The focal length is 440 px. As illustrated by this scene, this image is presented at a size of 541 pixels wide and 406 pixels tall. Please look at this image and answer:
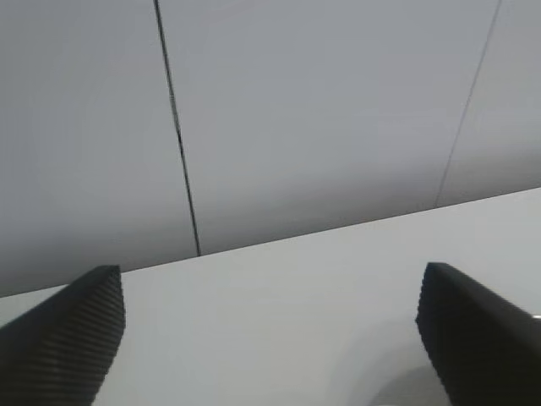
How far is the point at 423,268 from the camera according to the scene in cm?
56.0

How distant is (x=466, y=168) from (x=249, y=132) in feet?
1.228

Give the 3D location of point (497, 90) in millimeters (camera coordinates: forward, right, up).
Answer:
(623, 314, 143)

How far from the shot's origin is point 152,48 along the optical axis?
0.448 metres

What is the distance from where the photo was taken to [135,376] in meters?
0.449

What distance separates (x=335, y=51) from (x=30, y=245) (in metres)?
0.443

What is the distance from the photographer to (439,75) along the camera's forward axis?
0.580 metres

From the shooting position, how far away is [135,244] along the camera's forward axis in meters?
0.595

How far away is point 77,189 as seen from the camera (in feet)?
1.714

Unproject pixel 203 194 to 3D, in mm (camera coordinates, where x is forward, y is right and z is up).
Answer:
(583, -97, -4)

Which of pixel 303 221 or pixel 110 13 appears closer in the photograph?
pixel 110 13

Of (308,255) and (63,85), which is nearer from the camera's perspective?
(63,85)

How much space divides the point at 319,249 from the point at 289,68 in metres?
0.239

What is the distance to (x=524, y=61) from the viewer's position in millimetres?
602

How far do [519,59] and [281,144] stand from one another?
1.128 feet

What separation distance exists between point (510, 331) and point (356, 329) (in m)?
0.428

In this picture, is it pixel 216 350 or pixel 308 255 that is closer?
pixel 216 350

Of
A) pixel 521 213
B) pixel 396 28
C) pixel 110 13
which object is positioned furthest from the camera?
pixel 521 213

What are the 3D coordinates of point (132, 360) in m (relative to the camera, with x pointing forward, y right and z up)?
(0.463, -0.151, -0.178)

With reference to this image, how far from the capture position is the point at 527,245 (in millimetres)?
592

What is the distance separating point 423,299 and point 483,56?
55.2 centimetres

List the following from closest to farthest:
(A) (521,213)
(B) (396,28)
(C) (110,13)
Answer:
(C) (110,13) < (B) (396,28) < (A) (521,213)

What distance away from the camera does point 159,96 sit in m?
0.481
